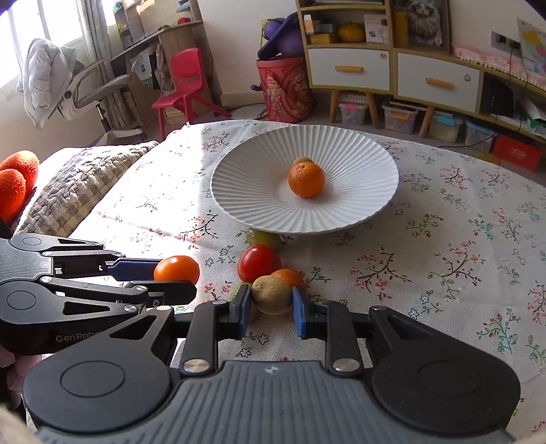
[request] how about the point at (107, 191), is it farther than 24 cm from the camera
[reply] Yes.
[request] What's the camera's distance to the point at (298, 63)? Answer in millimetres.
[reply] ~1017 mm.
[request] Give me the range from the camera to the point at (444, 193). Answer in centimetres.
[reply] ~27.1 cm.
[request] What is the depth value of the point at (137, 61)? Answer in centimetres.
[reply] ~139.1 cm.
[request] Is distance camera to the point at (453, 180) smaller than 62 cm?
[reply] Yes.
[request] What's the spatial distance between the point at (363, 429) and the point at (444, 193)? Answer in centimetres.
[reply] ~32.7 cm.
